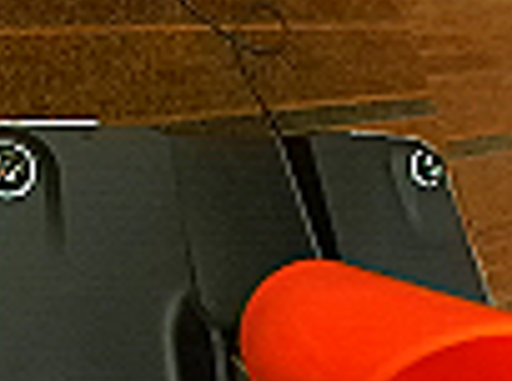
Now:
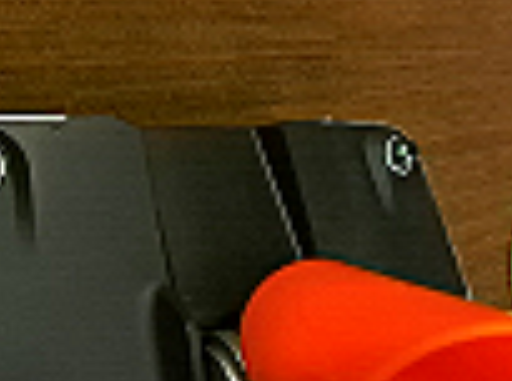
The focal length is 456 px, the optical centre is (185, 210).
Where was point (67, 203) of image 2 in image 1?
[95, 208]
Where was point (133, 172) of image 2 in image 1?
[159, 180]
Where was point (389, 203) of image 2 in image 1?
[413, 213]
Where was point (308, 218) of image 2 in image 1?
[333, 229]
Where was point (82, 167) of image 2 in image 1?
[111, 174]
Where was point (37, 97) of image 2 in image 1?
[65, 101]
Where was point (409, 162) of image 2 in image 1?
[434, 176]
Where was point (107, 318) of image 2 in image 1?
[132, 323]
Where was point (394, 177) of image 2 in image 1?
[418, 189]
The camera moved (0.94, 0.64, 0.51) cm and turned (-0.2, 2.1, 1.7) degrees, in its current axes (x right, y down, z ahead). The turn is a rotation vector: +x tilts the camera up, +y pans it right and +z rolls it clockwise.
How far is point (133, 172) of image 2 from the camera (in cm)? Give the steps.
In image 1: (159, 180)
Lens distortion: small
Corrected for the turn = (159, 180) rotated by (0.2, -2.1, -1.7) degrees = (141, 179)
Parallax in x = 141 - 133 = 8 px, too small to triangulate
Depth by eye ≈ 48.4 cm
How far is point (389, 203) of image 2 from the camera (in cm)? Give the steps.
In image 1: (413, 213)
Lens distortion: small
Corrected for the turn = (413, 213) rotated by (0.2, -2.1, -1.7) degrees = (392, 205)
Parallax in x = 392 - 389 = 3 px, too small to triangulate
Depth by eye ≈ 62.1 cm
